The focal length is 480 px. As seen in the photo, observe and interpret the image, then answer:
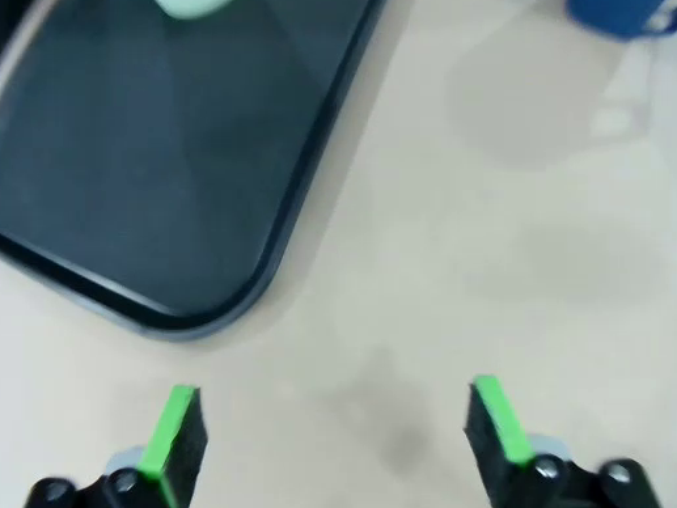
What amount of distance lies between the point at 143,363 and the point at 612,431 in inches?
9.83

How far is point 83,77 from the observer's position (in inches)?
11.17

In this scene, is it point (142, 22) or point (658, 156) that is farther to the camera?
point (142, 22)

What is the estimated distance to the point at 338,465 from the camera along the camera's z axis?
0.215 metres

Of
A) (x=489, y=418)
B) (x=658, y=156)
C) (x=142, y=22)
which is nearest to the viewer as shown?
(x=489, y=418)

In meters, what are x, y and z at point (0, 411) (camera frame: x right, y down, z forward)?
(-0.221, 0.102, 0.242)

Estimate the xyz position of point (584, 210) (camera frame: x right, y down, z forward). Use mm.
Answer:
(130, -24, 227)

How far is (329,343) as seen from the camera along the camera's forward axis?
0.229 metres

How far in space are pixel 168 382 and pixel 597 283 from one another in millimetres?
230

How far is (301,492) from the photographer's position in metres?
0.214

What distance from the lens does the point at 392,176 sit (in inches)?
9.59

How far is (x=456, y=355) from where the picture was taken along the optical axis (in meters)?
0.221

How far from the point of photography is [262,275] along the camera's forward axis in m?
0.226

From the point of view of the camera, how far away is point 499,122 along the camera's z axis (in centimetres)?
24.3

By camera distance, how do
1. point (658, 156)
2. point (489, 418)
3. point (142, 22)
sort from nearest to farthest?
point (489, 418) → point (658, 156) → point (142, 22)

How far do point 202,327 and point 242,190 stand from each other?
7.6cm

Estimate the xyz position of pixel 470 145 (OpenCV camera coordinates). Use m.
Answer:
(0.070, -0.058, 0.242)

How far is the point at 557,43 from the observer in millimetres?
249

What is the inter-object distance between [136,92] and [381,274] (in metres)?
0.193

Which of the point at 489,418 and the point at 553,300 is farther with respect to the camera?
the point at 553,300

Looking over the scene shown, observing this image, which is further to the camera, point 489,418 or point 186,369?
point 186,369

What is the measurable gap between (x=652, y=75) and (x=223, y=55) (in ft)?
0.888

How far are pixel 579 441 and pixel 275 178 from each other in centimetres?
20.9
